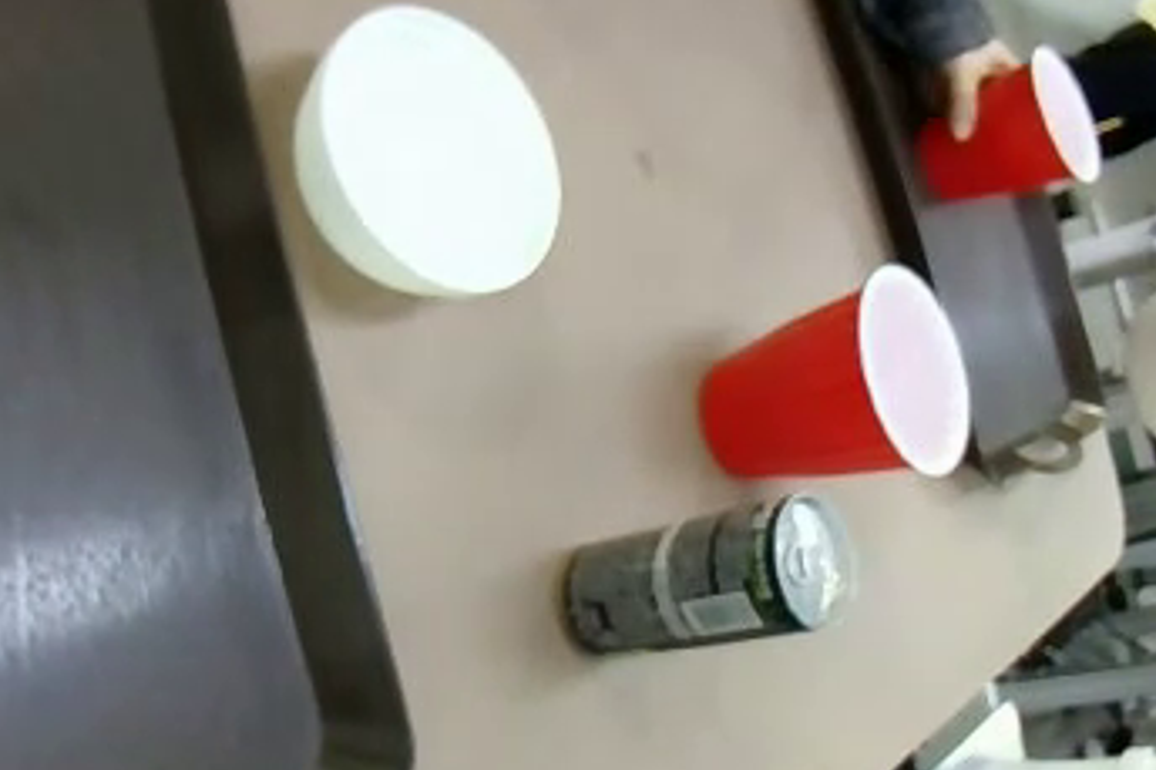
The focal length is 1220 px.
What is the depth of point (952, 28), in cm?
76.6
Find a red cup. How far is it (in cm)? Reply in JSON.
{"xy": [855, 388], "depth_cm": 51.9}
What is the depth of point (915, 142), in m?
0.835
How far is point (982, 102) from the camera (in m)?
0.785
